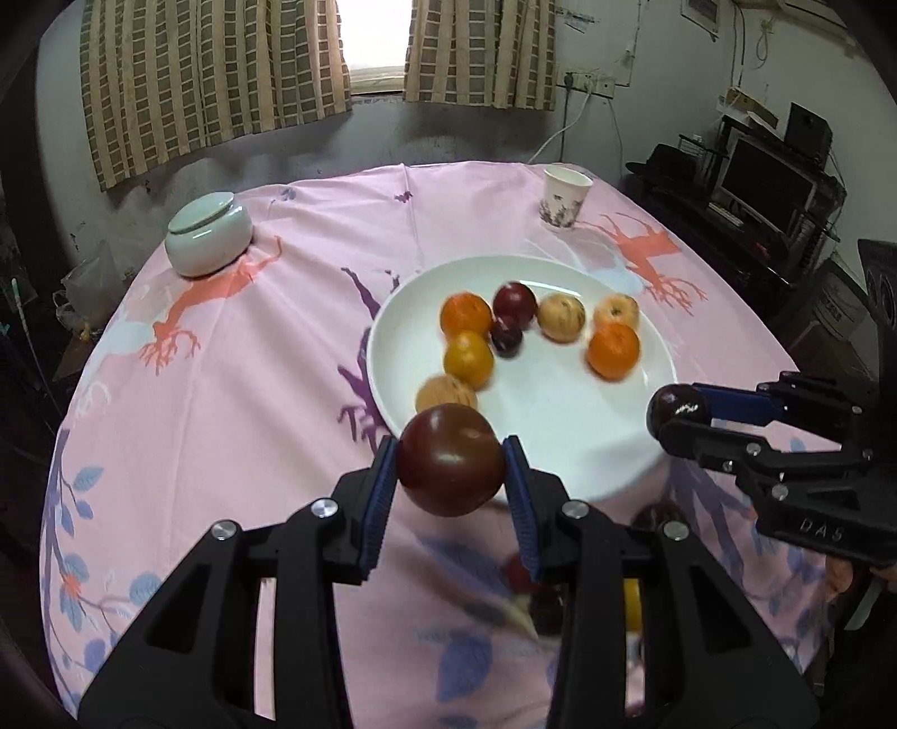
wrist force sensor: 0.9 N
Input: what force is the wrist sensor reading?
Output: The wrist force sensor reads 0.9 N.
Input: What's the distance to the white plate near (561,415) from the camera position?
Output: 25.1 centimetres
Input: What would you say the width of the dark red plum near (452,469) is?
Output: 3.5 centimetres
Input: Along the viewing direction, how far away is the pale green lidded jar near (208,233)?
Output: 34.3 centimetres
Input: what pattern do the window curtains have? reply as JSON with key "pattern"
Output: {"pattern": "vertical stripes with rows of dark rectangular blocks"}
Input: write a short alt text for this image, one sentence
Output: Wrist-camera view of a table with a pink cloth, a plate of fruit, a lidded jar and a cup.
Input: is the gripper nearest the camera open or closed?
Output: closed on a round object
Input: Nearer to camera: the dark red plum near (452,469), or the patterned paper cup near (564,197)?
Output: the dark red plum
